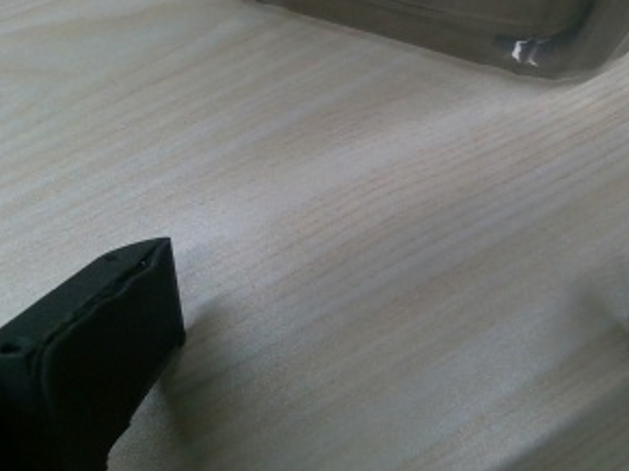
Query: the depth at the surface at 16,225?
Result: 124 millimeters
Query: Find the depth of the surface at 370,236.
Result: 113 millimeters
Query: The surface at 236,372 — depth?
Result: 103 millimeters
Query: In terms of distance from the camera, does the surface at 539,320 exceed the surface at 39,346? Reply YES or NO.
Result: YES
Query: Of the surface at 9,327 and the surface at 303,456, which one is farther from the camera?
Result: The surface at 303,456
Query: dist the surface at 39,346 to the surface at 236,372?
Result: 49 millimeters
